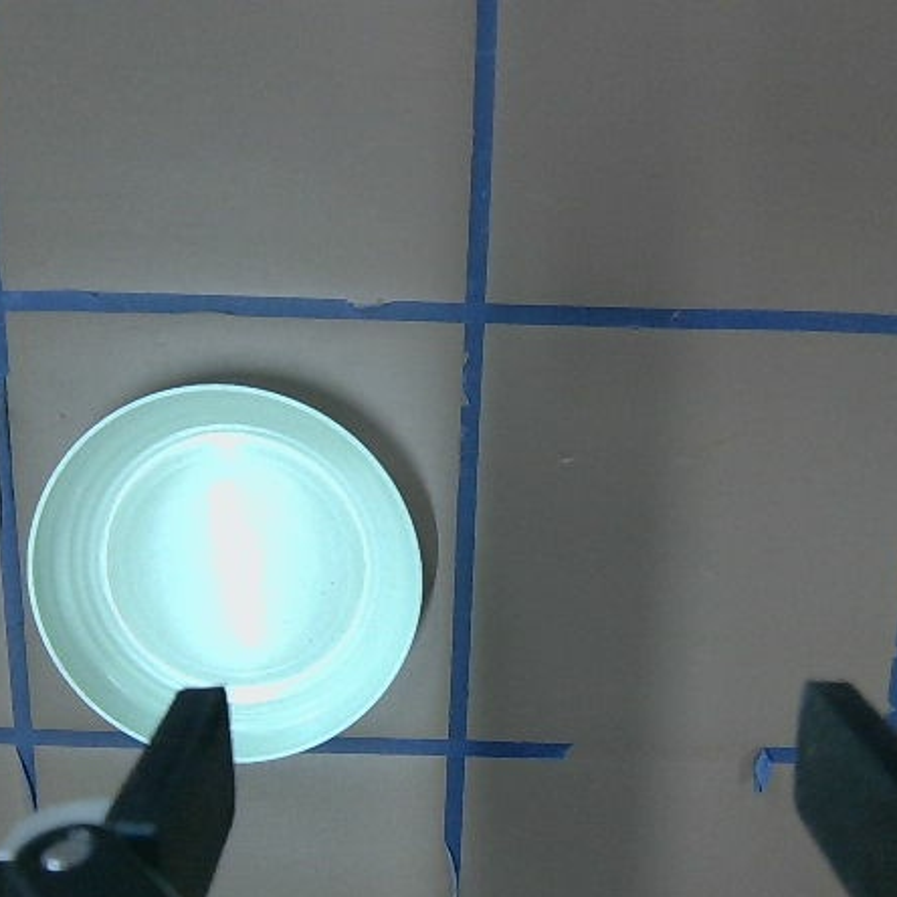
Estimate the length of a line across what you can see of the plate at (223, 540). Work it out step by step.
Physical span ≈ 19.6 cm
Opposite edges: (33, 528), (418, 611)
Apparent span = √((418 - 33)² + (611 - 528)²) = 394 px
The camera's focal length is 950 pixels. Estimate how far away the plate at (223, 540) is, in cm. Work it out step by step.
Distance = focal length × physical span / apparent span = 950 × 19.6 / 394 = 47.3 cm
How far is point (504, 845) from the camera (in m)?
0.537
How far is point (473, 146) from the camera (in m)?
0.450
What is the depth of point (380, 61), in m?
0.442
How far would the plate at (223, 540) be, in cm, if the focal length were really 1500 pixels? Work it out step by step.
Distance = focal length × physical span / apparent span = 1500 × 19.6 / 394 = 74.6 cm
